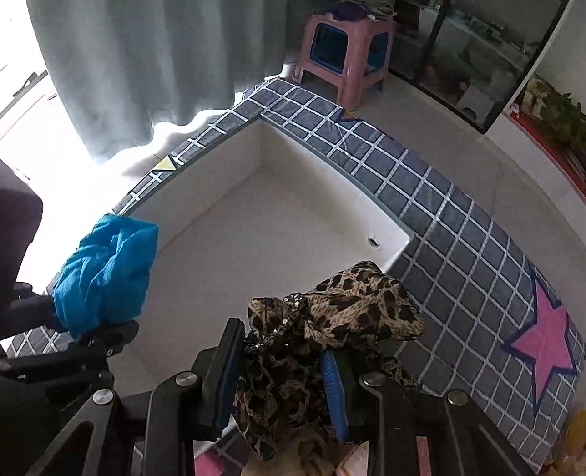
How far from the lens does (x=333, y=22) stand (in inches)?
35.02

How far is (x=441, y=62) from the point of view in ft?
3.450

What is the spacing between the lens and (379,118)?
46.93 inches

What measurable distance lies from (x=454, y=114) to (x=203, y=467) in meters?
1.646

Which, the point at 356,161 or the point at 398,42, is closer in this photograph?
the point at 356,161

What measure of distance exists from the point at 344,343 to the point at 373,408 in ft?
0.095

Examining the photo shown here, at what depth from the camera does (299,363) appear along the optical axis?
103mm

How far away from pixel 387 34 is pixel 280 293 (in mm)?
1265

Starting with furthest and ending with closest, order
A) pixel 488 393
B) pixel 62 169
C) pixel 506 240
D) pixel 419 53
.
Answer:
pixel 419 53 → pixel 62 169 → pixel 506 240 → pixel 488 393

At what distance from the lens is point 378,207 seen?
0.805ft

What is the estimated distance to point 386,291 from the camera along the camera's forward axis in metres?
0.100

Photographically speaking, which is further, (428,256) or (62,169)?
(62,169)

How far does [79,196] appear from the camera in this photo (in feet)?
3.188

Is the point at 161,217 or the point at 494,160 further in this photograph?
the point at 494,160

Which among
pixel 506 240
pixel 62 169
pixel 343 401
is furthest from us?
pixel 62 169

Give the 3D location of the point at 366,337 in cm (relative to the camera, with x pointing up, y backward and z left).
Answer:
(-3.4, -9.1, -2.6)

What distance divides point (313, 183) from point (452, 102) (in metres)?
1.371

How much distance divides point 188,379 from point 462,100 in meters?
1.589

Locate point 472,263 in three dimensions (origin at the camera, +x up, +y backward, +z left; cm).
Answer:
(-3.1, -32.4, -24.4)

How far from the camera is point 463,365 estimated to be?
274 mm

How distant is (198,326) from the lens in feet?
0.915

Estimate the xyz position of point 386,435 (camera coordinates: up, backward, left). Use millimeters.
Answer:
(-45, -50, -22)

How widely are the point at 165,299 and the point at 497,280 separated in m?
0.433
